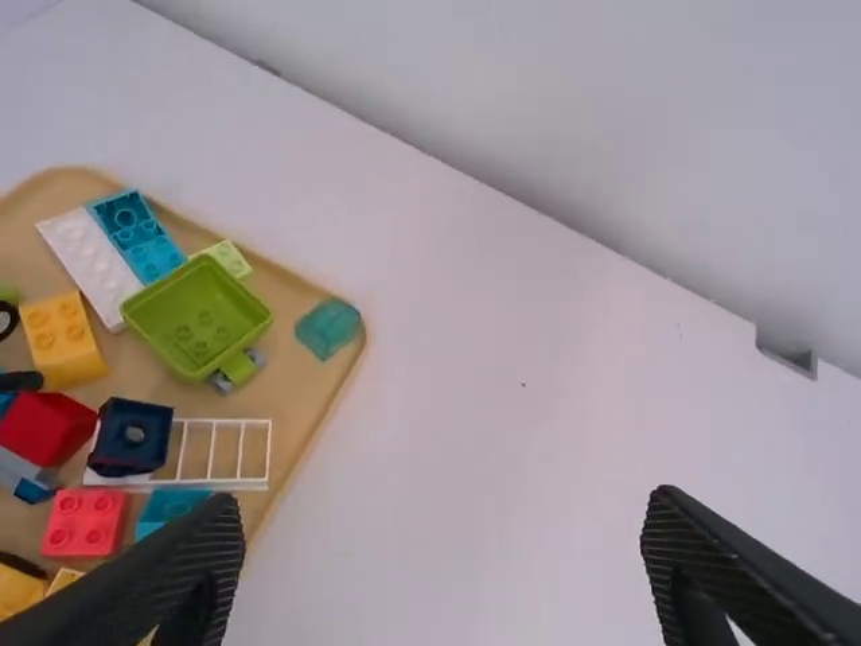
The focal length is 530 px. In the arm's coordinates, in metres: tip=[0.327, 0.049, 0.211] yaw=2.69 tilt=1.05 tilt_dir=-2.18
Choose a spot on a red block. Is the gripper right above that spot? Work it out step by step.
Red block: pixel (85, 522)
Spot straight below the gripper: (328, 618)
Gap right in the picture ≈ -0.131 m
Gap up in the picture ≈ 0.040 m
Picture right, in the arm's axes = (cos(yaw), sin(yaw)) = (cos(2.69), sin(2.69)) = (-0.900, 0.436)
Picture up, in the arm's axes = (-sin(yaw), cos(yaw)) = (-0.436, -0.900)
Move = gap right × picture right + gap up × picture up = -0.131 × (-0.900, 0.436) + 0.040 × (-0.436, -0.900) = (0.100, -0.093) m
Target = tip + move = (0.327, 0.049) + (0.100, -0.093) = (0.427, -0.044) m
Length of the move = √(0.100² + (-0.093)²) = 0.137 m
Lined up (within 0.02 m)? 0.137 ≥ 0.02, so no
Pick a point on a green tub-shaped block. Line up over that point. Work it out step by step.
Green tub-shaped block: pixel (197, 319)
Spot straight below the gripper: (328, 618)
Gap right in the picture ≈ -0.105 m
Gap up in the picture ≈ 0.164 m
Picture right, in the arm's axes = (cos(yaw), sin(yaw)) = (cos(2.69), sin(2.69)) = (-0.900, 0.436)
Picture up, in the arm's axes = (-sin(yaw), cos(yaw)) = (-0.436, -0.900)
Move = gap right × picture right + gap up × picture up = -0.105 × (-0.900, 0.436) + 0.164 × (-0.436, -0.900) = (0.023, -0.193) m
Target = tip + move = (0.327, 0.049) + (0.023, -0.193) = (0.350, -0.144) m
Length of the move = √(0.023² + (-0.193)²) = 0.194 m
Lined up to begin with (within 0.02 m)? 0.194 ≥ 0.02, so no
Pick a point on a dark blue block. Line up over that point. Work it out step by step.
Dark blue block: pixel (129, 436)
Spot straight below the gripper: (328, 618)
Gap right in the picture ≈ -0.115 m
Gap up in the picture ≈ 0.077 m
Picture right, in the arm's axes = (cos(yaw), sin(yaw)) = (cos(2.69), sin(2.69)) = (-0.900, 0.436)
Picture up, in the arm's axes = (-sin(yaw), cos(yaw)) = (-0.436, -0.900)
Move = gap right × picture right + gap up × picture up = -0.115 × (-0.900, 0.436) + 0.077 × (-0.436, -0.900) = (0.070, -0.119) m
Target = tip + move = (0.327, 0.049) + (0.070, -0.119) = (0.397, -0.070) m
Length of the move = √(0.070² + (-0.119)²) = 0.138 m
Lined up to begin with (within 0.02 m)? 0.138 ≥ 0.02, so no
